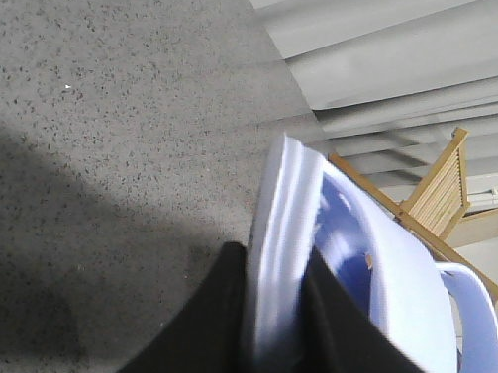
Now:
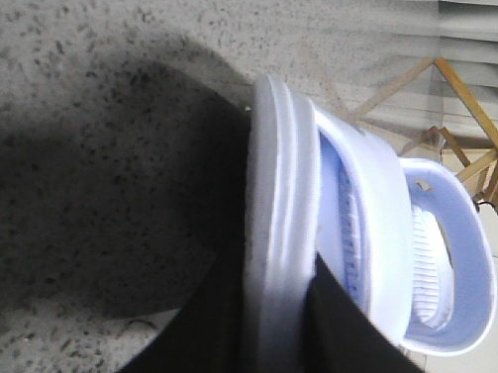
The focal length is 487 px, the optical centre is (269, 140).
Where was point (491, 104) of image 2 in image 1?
[400, 186]
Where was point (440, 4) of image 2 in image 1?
[315, 113]
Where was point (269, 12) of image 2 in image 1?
[99, 119]
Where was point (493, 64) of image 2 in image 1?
[384, 151]
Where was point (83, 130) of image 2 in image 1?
out of view
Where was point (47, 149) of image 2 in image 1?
out of view
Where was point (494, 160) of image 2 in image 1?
hidden
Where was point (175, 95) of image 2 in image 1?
[22, 168]
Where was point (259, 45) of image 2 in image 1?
[94, 139]
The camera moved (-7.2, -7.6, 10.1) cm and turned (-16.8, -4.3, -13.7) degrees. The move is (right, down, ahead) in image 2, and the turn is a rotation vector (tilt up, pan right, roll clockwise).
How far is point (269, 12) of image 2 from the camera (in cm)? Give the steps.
Match in image 1: (99, 119)
Lens distortion: small
Corrected for the turn = (99, 119) rotated by (16.8, 4.3, 13.7) degrees = (156, -65)
Parallax in x = 156 - 269 = -113 px
Pixels from centre = 156 - 269 = -113 px
Depth = (focal length * move right - pixels from centre * move ahead) / parallax = (487 * (-7.2) - (-113) * 10.1) / (-113) = (-3506.4 - (-1141.3)) / (-113) = -2365.1 / (-113) = 20.9 cm
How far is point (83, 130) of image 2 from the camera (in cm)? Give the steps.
Match in image 1: out of view, so can't triangulate
Depth by eye: about 12.3 cm
